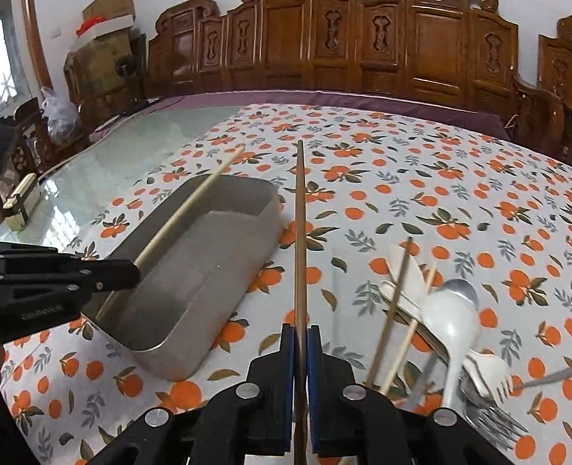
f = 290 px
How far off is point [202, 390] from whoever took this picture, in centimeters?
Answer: 19.2
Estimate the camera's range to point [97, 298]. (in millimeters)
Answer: 225
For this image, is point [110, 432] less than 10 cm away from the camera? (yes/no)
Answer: No.
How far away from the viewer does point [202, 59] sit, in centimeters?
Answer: 144.9
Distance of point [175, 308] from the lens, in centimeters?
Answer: 25.3
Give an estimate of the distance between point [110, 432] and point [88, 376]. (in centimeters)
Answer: 6.4
